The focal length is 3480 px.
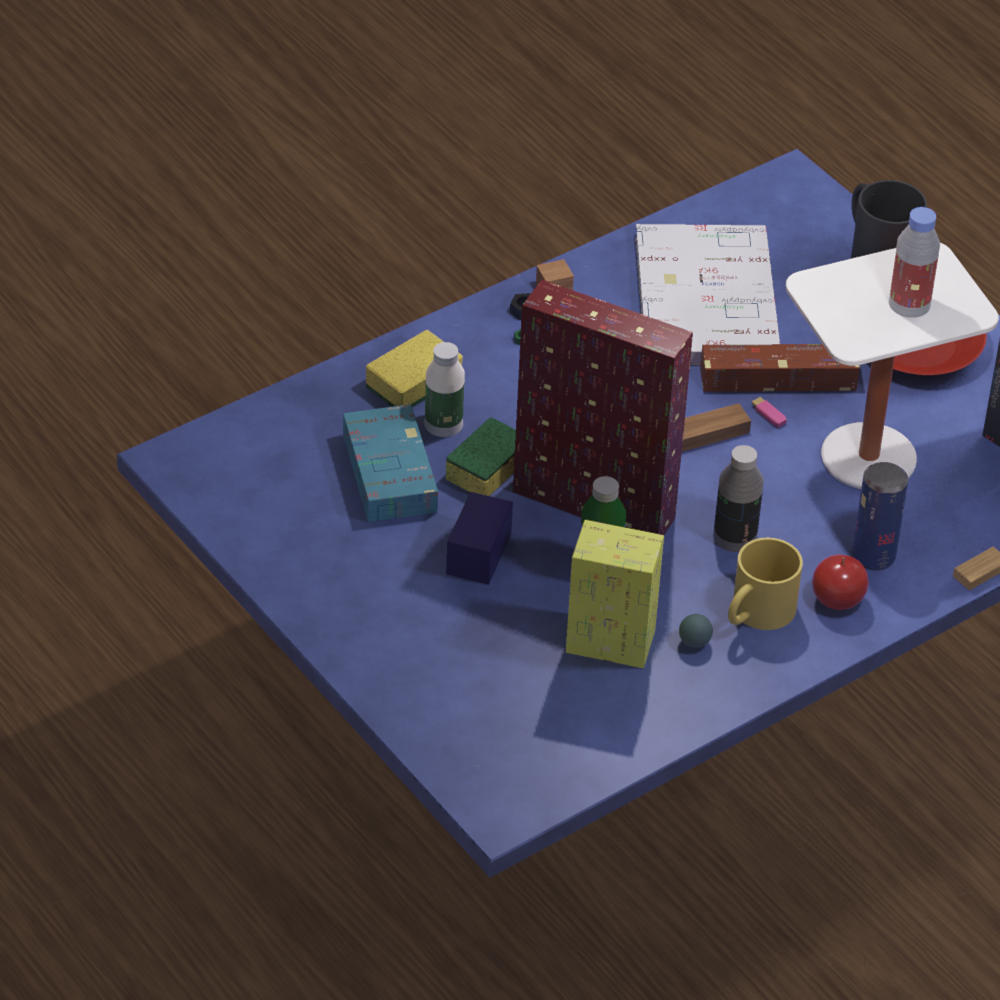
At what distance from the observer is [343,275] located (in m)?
5.477

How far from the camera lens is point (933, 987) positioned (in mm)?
4506

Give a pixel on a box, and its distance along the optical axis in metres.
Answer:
[600, 405], 4.070 metres

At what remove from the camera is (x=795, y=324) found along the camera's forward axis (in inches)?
176.20

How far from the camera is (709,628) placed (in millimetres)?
4039

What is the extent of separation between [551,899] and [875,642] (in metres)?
0.730

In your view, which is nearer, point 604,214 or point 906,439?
point 906,439

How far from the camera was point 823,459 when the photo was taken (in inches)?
168.76

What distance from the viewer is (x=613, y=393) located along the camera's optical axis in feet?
13.280

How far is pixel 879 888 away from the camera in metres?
4.622

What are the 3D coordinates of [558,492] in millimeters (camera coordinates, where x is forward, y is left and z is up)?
(4198, -71, 9)

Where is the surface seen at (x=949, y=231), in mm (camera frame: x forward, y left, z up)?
(5604, -725, 433)

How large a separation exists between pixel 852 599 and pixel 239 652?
3.706ft

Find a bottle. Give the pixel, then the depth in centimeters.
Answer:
[444, 392], 425.0 centimeters

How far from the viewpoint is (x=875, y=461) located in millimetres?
4285

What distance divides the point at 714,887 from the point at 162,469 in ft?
3.156

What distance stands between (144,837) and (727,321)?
104.3 centimetres

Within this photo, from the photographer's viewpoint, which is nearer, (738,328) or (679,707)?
(679,707)

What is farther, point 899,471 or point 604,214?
point 604,214
